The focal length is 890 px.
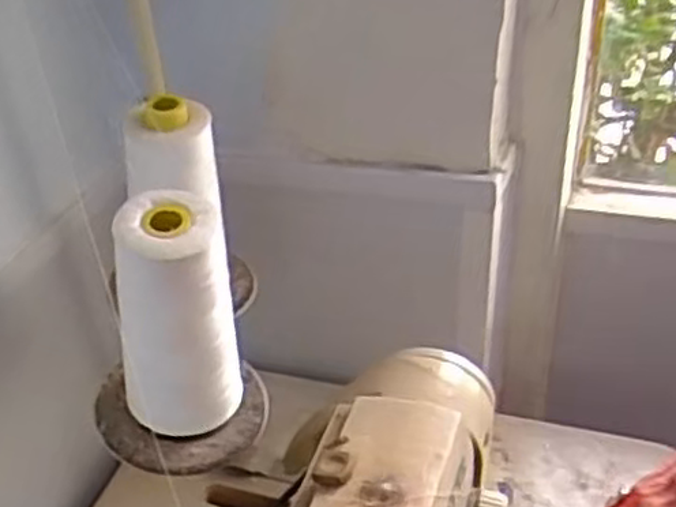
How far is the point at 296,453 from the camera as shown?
0.747 metres

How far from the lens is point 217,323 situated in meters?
0.546

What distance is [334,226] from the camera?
87.3 centimetres

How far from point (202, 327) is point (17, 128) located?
0.340 metres

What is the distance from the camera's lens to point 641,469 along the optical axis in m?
0.861

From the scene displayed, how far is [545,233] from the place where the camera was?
0.937 meters

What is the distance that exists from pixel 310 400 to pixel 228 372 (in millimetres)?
369

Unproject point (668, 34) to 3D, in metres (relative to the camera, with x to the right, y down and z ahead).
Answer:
(0.636, -0.427, 1.930)

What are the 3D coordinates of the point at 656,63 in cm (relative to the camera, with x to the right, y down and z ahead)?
(61.0, -36.9, 191.3)

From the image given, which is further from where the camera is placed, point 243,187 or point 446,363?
point 243,187

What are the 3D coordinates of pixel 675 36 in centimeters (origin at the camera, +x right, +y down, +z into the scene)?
(64.5, -42.1, 192.0)

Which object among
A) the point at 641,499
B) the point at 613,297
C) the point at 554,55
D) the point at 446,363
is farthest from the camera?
the point at 613,297

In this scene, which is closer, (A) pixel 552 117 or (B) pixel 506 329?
(A) pixel 552 117

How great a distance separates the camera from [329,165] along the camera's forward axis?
847mm

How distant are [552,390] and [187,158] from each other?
1.820 ft

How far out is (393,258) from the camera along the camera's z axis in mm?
919

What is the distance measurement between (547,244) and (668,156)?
101.8 centimetres

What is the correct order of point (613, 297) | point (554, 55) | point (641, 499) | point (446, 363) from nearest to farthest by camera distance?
1. point (641, 499)
2. point (446, 363)
3. point (554, 55)
4. point (613, 297)

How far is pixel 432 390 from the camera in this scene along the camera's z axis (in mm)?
659

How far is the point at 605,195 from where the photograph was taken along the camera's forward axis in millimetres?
926

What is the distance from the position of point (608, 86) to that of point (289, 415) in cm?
124.0

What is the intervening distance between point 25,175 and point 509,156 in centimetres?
43.6

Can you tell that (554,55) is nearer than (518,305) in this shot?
Yes
